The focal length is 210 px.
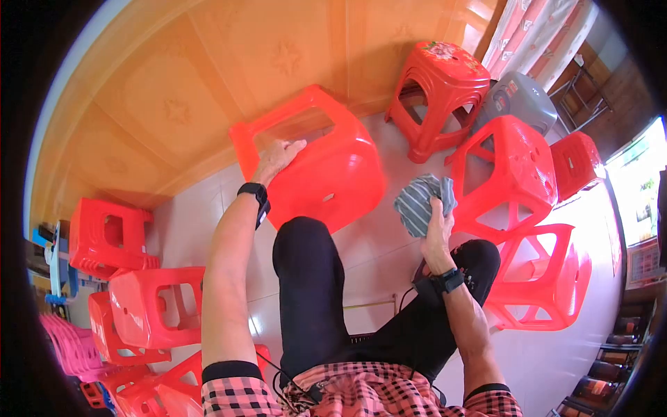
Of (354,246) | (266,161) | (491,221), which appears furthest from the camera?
(491,221)

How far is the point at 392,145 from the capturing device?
1036 millimetres

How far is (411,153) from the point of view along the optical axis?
36.36 inches

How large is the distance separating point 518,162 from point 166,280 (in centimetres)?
109.3

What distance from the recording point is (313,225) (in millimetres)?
414

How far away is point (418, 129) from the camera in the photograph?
2.627ft

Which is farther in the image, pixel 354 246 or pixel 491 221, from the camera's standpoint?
pixel 491 221

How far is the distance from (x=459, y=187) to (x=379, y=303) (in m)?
0.547

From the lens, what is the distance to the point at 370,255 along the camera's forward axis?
831 millimetres

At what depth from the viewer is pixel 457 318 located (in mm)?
327

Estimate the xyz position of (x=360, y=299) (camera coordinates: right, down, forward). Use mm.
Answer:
(43, 318, 789)

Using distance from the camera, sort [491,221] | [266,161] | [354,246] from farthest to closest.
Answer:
1. [491,221]
2. [354,246]
3. [266,161]

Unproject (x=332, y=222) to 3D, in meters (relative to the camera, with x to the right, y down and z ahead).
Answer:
(-0.045, 0.012, 0.559)

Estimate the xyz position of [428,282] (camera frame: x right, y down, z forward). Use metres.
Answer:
(0.147, 0.120, 0.365)

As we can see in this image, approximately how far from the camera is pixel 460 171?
0.775 metres

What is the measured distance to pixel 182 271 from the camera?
475mm

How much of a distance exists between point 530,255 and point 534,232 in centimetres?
37.6

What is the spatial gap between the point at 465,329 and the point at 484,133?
67.7 cm

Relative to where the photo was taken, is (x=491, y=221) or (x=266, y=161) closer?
(x=266, y=161)

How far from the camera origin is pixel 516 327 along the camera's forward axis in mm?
606

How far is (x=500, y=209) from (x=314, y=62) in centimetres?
106.1

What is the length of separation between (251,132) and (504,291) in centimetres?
103.5
